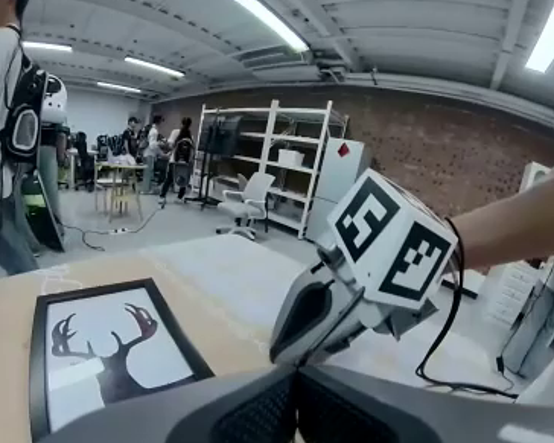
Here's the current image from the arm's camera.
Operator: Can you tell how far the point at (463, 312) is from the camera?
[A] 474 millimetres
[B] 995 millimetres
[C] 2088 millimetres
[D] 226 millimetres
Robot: [C] 2088 millimetres
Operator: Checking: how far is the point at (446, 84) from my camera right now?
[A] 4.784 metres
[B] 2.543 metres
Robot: [B] 2.543 metres
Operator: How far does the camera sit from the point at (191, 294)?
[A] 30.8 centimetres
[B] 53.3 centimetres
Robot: [A] 30.8 centimetres
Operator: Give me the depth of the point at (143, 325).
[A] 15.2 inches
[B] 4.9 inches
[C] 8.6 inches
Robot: [C] 8.6 inches
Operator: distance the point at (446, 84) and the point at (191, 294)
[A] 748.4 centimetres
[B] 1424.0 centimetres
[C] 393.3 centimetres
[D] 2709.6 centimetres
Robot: [C] 393.3 centimetres
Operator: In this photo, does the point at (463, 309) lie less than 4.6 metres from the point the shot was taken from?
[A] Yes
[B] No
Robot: [A] Yes
